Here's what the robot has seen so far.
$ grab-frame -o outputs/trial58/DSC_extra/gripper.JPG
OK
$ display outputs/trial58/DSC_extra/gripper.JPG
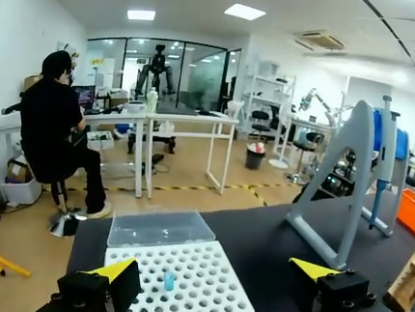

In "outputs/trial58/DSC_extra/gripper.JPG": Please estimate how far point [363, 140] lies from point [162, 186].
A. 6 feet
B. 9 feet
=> A.
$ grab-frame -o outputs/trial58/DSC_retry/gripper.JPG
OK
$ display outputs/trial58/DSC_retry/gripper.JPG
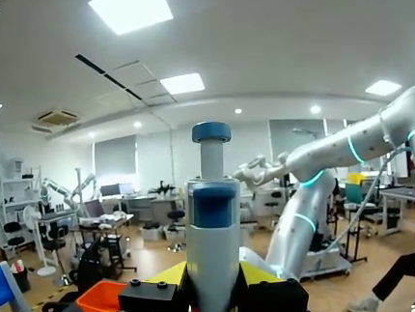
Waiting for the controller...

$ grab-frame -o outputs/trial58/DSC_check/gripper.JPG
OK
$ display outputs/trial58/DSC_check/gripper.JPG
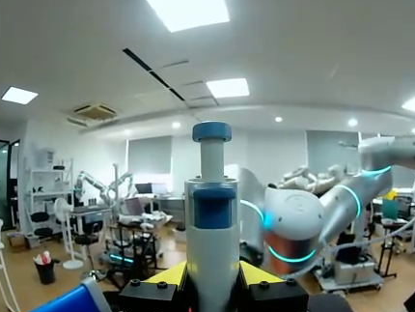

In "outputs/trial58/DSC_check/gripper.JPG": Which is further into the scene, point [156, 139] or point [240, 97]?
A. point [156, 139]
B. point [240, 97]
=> A.
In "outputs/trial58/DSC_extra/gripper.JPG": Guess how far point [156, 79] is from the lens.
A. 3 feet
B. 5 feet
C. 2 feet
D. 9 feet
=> D.
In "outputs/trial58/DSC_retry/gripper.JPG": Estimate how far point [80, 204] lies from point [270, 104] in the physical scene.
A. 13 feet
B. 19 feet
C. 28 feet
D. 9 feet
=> A.
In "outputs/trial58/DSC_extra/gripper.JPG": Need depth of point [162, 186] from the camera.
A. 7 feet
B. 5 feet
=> A.
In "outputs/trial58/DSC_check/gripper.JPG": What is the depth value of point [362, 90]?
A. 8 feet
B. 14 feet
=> A.
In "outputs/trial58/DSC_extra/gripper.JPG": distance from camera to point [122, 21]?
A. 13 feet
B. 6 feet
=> A.
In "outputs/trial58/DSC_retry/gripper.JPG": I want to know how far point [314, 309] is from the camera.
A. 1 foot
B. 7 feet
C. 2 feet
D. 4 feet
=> D.
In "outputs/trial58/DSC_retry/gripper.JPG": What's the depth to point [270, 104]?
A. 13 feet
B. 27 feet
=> A.
